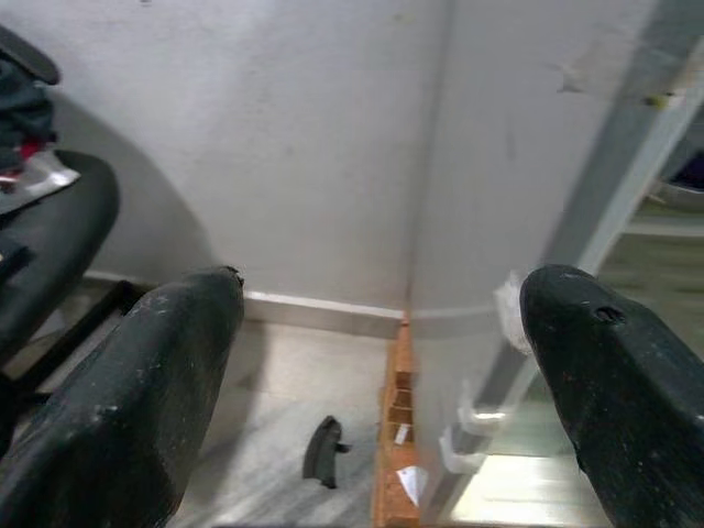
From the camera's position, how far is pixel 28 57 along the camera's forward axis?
0.568m

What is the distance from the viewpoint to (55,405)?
2.20 inches

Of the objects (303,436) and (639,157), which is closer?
(639,157)

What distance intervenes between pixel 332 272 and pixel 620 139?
72.9cm

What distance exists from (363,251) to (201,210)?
30.6cm

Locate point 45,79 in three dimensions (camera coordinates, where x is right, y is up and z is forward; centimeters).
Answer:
(-40.8, 24.1, 57.4)

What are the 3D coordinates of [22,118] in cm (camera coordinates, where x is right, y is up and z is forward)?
(-40.9, 17.8, 53.6)

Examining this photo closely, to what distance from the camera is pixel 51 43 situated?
24.51 inches

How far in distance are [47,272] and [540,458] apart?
0.639m

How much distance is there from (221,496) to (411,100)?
2.350 feet

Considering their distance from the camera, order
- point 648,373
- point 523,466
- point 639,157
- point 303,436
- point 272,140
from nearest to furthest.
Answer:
point 648,373 < point 639,157 < point 523,466 < point 272,140 < point 303,436

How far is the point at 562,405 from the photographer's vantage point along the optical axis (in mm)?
85

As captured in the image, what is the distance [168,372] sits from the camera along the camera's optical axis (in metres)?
0.064

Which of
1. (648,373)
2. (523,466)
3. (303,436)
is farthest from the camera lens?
(303,436)

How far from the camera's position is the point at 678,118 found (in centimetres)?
15.5

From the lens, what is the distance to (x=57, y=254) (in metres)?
0.523

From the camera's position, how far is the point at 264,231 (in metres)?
0.825

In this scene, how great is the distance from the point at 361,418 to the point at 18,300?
593 mm

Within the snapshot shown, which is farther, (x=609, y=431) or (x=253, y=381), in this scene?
(x=253, y=381)

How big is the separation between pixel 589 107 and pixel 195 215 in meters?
0.761

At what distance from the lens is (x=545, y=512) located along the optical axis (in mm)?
520

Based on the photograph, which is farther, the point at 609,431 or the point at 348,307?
the point at 348,307

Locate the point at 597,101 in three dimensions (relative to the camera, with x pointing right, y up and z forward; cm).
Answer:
(8.6, 5.8, 15.7)
